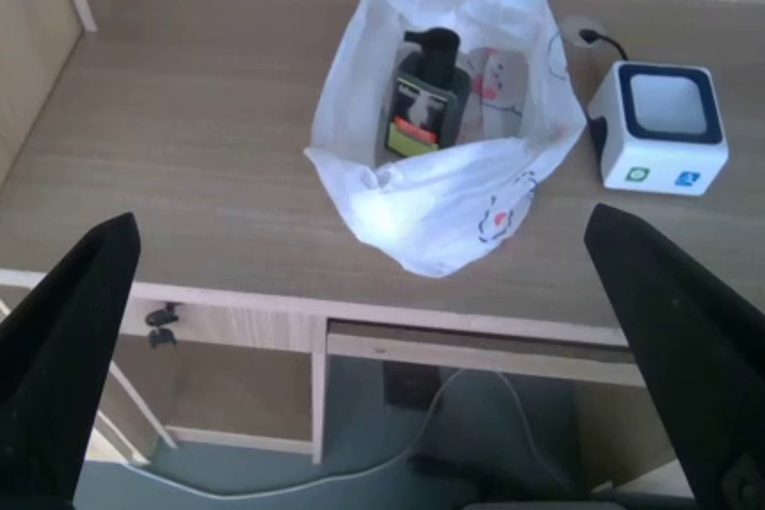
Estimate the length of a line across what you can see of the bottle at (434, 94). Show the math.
True span ≈ 6.2 cm
Opposite edges: (395, 86), (467, 101)
Span in the image = √((467 − 395)² + (101 − 86)²) = 74 px
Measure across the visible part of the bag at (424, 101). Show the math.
True span ≈ 22.3 cm
Opposite edges: (338, 47), (546, 177)
Span in the image = √((546 − 338)² + (177 − 47)²) = 245 px
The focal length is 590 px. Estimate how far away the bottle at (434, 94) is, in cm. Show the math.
Depth = focal length × true span ÷ span in the image = 590 × 6.2 ÷ 74 = 49.4 cm
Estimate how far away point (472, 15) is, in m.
0.58
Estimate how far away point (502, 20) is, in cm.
57.8
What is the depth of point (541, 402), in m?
1.15
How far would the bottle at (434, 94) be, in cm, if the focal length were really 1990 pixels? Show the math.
Depth = focal length × true span ÷ span in the image = 1990 × 6.2 ÷ 74 = 166.7 cm
